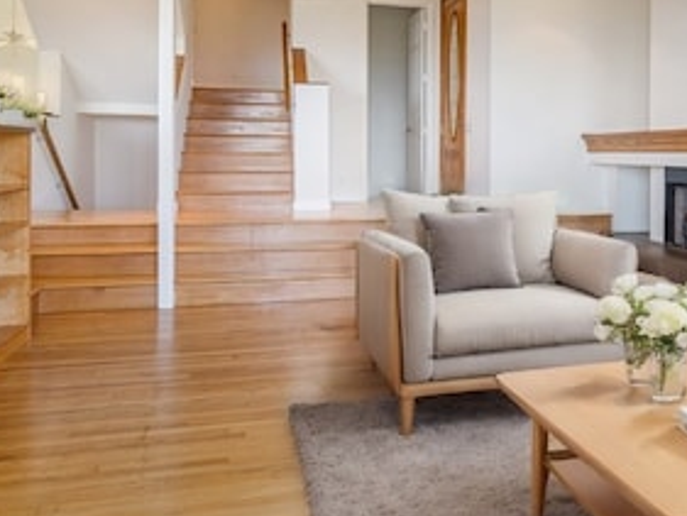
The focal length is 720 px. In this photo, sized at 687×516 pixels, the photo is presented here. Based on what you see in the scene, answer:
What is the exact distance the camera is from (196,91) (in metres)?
8.38

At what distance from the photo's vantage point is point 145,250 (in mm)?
5330

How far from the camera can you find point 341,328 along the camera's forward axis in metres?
4.50

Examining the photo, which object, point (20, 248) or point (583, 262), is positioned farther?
point (20, 248)

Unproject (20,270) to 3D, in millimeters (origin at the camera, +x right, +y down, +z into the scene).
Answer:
(-1749, 32, 4500)

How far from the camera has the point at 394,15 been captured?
941 cm

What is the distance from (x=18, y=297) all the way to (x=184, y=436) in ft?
6.37

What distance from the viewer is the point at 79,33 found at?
698cm

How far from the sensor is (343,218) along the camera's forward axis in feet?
18.8

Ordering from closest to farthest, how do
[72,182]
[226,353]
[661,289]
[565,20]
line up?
[661,289]
[226,353]
[565,20]
[72,182]

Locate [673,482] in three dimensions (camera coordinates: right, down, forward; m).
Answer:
(0.70, 0.47, 1.49)

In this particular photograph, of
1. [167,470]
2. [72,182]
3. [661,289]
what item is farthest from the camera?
[72,182]

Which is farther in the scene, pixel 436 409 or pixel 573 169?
pixel 573 169

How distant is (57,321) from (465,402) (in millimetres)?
2835

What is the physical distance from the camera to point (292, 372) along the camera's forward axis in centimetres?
370

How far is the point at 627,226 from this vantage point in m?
6.38

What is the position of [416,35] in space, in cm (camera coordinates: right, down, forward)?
(92, -277, 871)

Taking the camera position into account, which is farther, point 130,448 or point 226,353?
point 226,353

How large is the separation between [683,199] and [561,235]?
7.86 ft

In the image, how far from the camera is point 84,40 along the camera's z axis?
7.04 m

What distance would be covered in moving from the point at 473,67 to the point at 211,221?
2.84 meters

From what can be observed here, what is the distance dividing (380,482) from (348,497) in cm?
13

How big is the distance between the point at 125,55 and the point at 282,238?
2904mm
